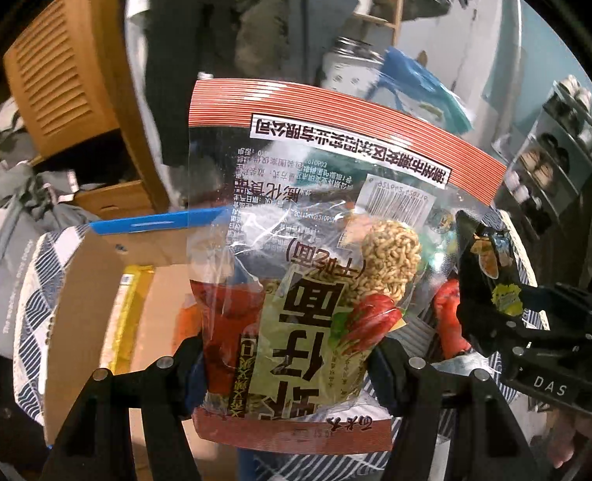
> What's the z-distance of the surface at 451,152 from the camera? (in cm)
6.8 cm.
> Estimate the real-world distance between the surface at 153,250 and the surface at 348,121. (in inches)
12.3 in.
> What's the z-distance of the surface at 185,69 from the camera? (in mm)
352 mm.
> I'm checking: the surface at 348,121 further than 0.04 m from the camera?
Yes.
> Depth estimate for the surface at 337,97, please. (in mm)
65 mm.
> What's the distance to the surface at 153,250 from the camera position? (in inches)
11.4 in.
